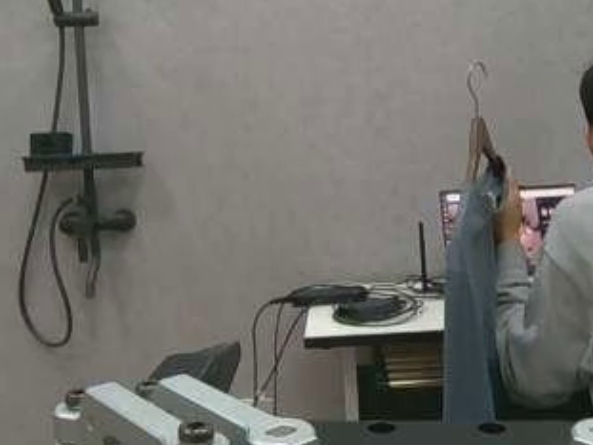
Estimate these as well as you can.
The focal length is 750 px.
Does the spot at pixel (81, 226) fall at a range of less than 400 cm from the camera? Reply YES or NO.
YES
